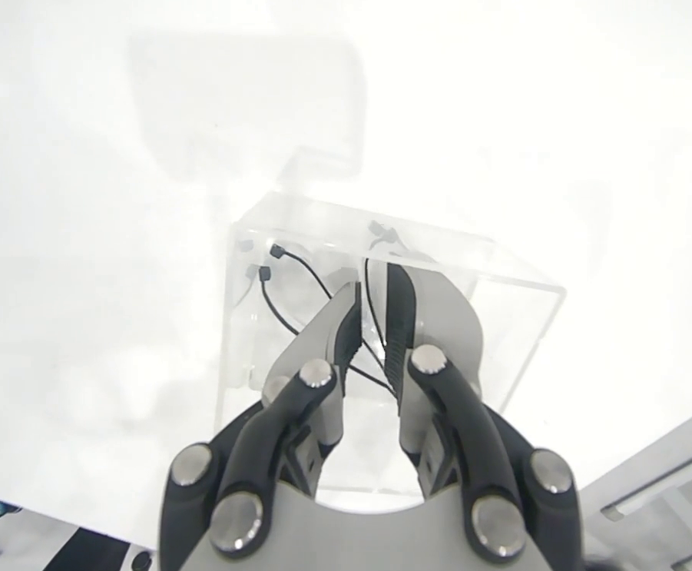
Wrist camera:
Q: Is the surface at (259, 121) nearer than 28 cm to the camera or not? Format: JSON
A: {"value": true}
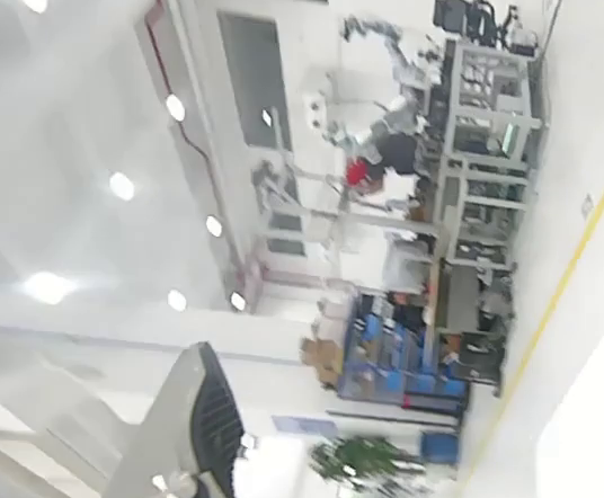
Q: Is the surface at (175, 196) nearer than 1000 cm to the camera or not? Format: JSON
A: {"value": true}
